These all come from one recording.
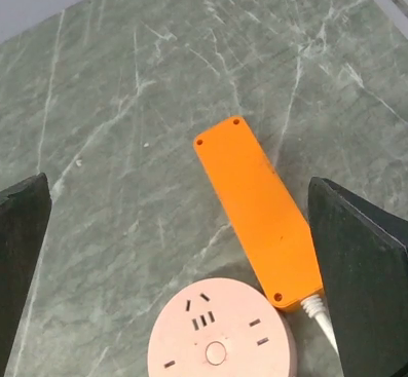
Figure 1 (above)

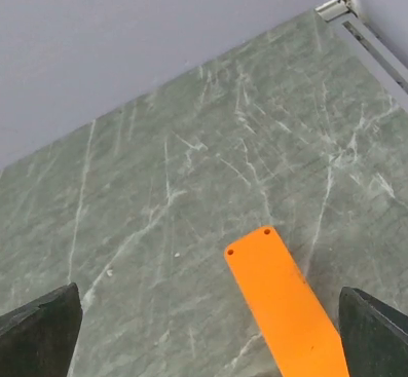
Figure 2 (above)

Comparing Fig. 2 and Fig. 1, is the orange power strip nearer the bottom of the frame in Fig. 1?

no

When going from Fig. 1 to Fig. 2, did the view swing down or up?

up

